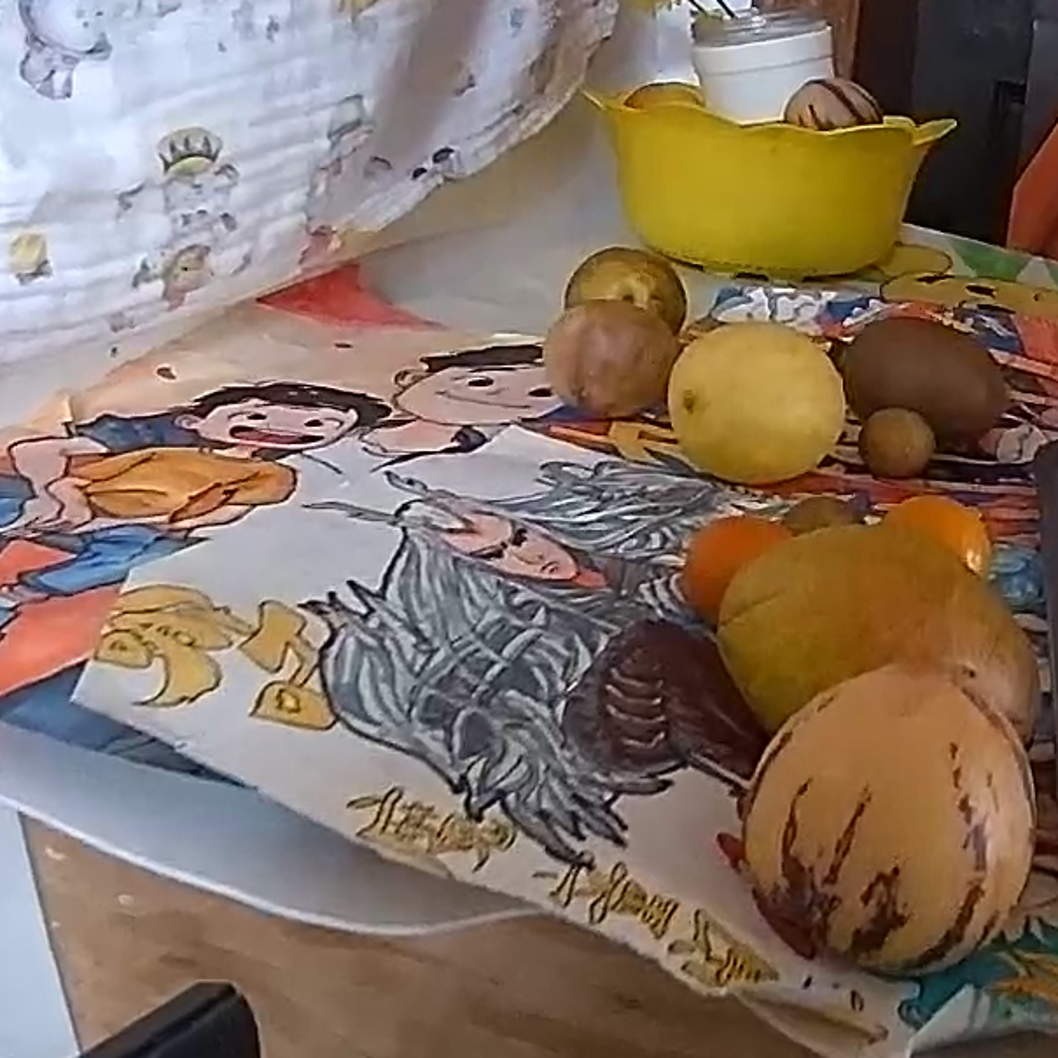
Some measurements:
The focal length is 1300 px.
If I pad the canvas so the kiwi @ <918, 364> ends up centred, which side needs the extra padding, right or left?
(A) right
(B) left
(A)
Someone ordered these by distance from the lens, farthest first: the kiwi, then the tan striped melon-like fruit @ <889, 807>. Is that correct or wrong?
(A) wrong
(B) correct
(B)
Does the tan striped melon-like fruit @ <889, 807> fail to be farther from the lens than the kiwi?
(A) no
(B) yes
(B)
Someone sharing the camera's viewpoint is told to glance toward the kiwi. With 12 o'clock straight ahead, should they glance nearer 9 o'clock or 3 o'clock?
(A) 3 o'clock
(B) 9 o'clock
(A)
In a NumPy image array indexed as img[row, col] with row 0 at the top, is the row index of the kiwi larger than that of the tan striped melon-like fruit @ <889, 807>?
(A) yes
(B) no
(B)
